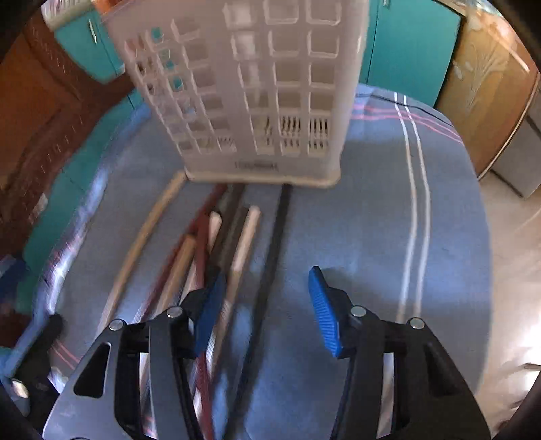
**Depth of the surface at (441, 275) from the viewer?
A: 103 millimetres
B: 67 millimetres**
A

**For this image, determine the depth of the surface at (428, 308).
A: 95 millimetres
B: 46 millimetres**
A

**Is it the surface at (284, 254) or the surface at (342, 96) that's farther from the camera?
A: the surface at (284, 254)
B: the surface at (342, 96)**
A

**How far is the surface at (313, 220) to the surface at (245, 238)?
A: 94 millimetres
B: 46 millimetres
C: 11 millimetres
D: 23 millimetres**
B

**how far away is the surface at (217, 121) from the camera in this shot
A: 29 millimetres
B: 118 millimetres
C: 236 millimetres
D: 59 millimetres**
B

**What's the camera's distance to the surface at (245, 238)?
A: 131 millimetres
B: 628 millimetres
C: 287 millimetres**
A

